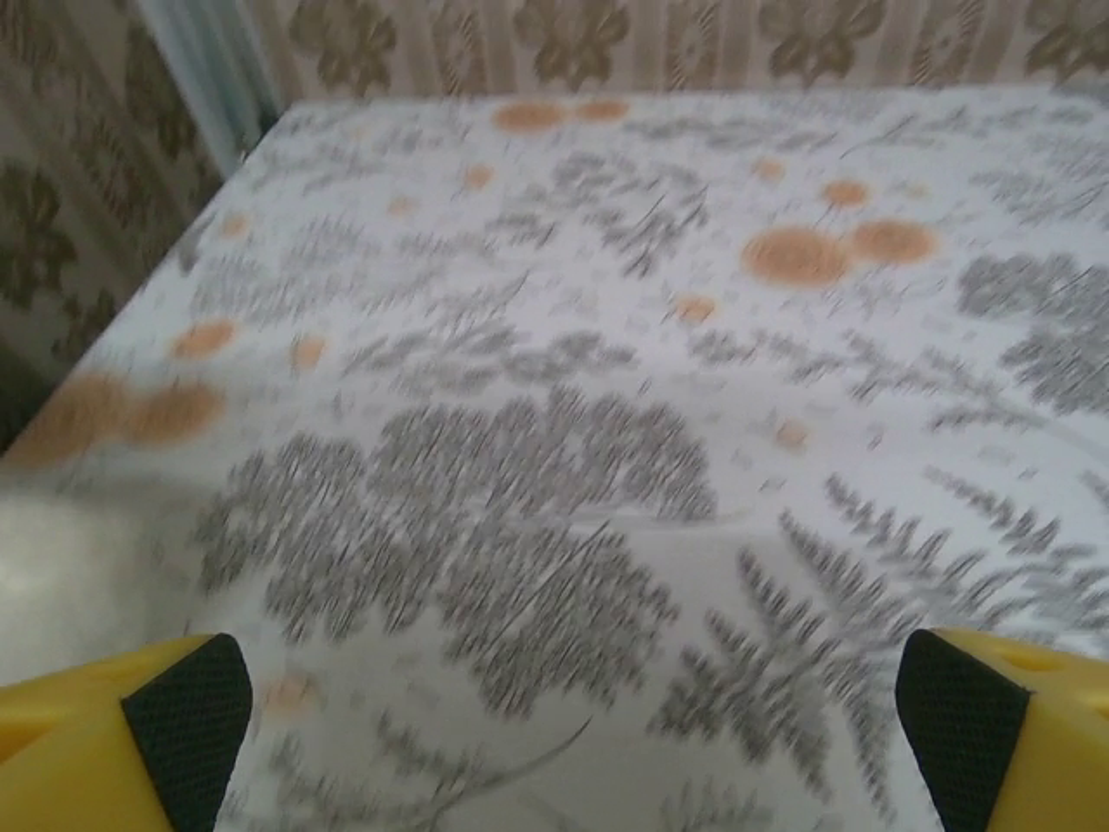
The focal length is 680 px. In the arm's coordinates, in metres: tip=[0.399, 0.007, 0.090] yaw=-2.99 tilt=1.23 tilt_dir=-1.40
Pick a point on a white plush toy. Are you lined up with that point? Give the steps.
White plush toy: at (75, 567)
Spot straight below the gripper: (594, 810)
Error right in the image ~ -0.100 m
Error up in the image ~ 0.032 m
Image right, in the arm's axes = (cos(yaw), sin(yaw)) = (cos(-2.99), sin(-2.99)) = (-0.989, -0.151)
Image up, in the arm's axes = (-sin(yaw), cos(yaw)) = (0.151, -0.989)
Move = error right * image right + error up * image up = -0.100 * (-0.989, -0.151) + 0.032 * (0.151, -0.989) = (0.104, -0.017) m
New position = tip + move = (0.399, 0.007) + (0.104, -0.017) = (0.503, -0.010) m
Distance to move = sqrt(0.104**2 + (-0.017)**2) = 0.105 m
Lined up (within 0.02 m)? 0.105 >= 0.02, so no
